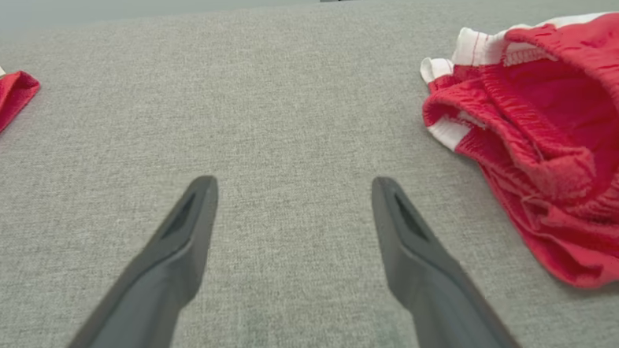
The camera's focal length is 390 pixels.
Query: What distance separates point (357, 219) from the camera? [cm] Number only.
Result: 17.5
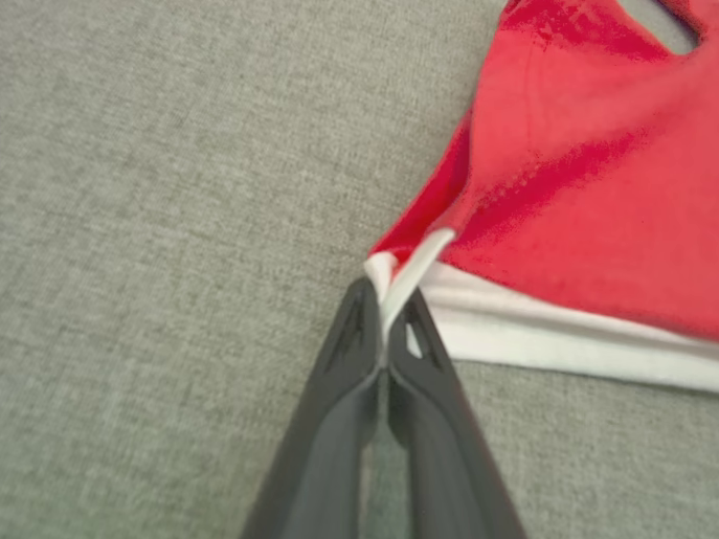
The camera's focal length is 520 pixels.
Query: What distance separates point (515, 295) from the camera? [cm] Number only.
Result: 11.0
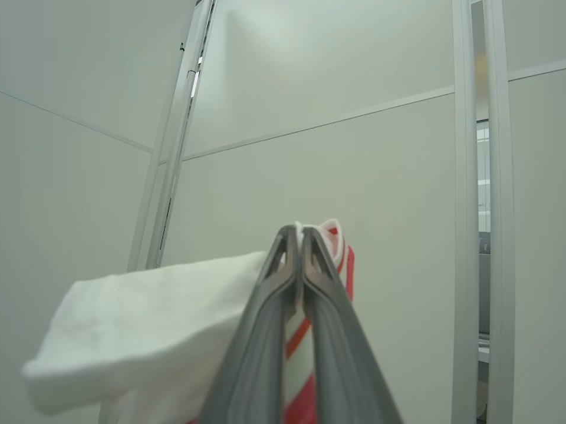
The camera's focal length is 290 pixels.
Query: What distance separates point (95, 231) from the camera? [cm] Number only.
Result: 87.8
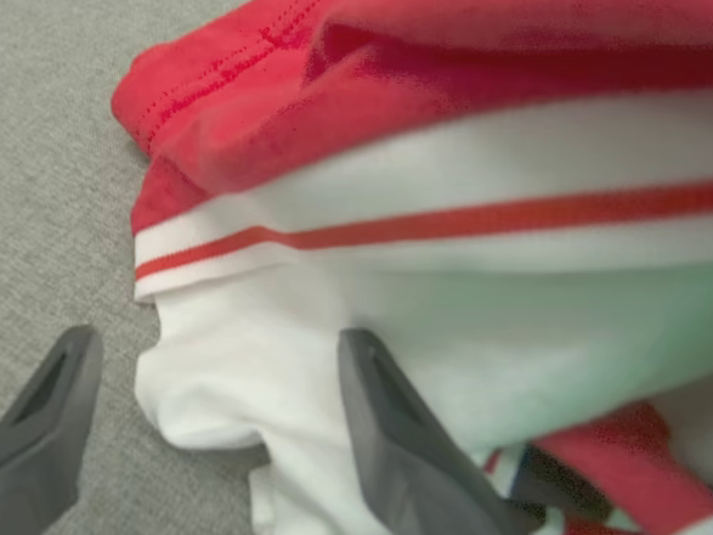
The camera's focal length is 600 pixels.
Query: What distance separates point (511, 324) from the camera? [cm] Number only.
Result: 9.4
